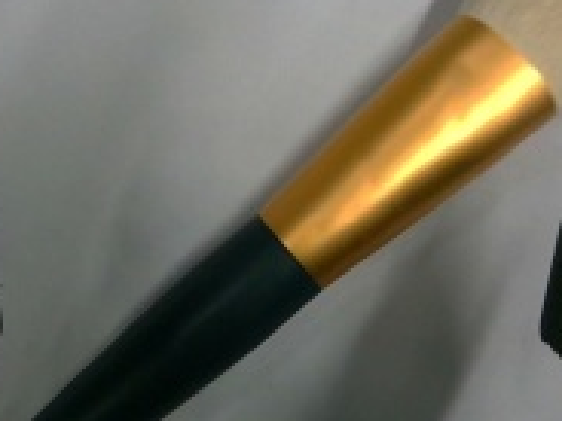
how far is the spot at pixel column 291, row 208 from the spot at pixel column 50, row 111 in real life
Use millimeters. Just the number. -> 49
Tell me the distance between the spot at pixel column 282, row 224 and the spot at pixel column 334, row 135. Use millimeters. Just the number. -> 17
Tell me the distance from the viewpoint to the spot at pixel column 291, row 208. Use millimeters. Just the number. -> 106
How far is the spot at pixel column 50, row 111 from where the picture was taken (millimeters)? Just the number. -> 119
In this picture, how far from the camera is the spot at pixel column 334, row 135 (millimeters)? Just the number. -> 109
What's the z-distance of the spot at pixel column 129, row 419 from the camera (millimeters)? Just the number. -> 109
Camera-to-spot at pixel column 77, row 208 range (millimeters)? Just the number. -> 119
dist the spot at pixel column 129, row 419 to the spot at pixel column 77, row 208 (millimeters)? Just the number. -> 39
